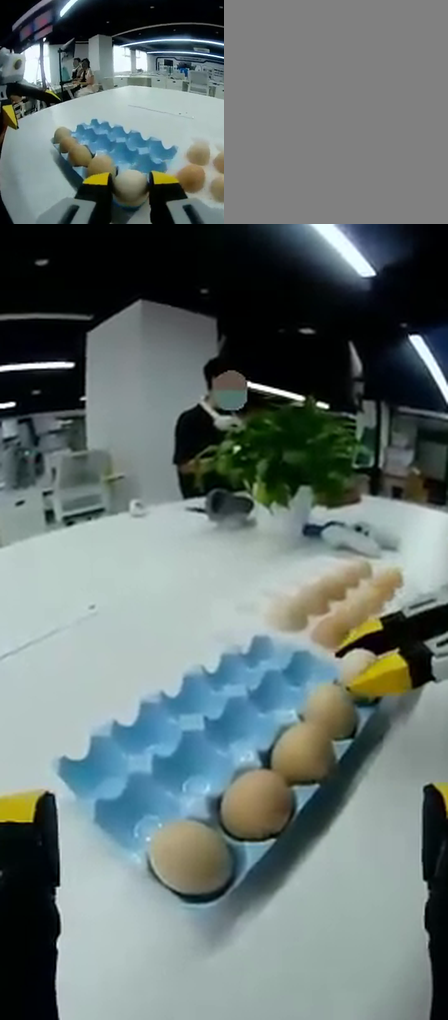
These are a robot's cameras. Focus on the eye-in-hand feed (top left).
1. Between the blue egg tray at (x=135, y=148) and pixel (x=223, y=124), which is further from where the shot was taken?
I think pixel (x=223, y=124).
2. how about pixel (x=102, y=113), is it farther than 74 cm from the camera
no
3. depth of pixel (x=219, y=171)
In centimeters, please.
Roughly 8.8 cm from the viewpoint.
